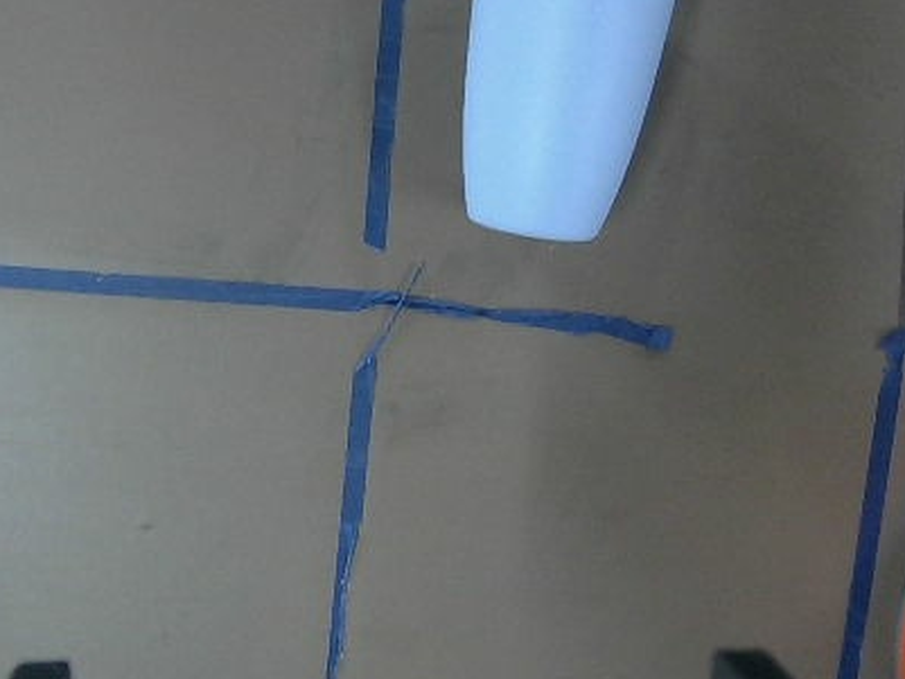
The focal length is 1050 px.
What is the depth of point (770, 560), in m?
0.479
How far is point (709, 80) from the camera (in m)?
0.455
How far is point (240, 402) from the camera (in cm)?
46.8
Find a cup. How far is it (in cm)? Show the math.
Pixel: (572, 91)
Endpoints: (465, 81), (649, 104)
Span in the image = √((649 - 465)² + (104 - 81)²) = 185 px
True span ≈ 7.2 cm
Distance from the camera = focal length · true span / span in the image = 1050 · 7.2 / 185 = 40.9 cm
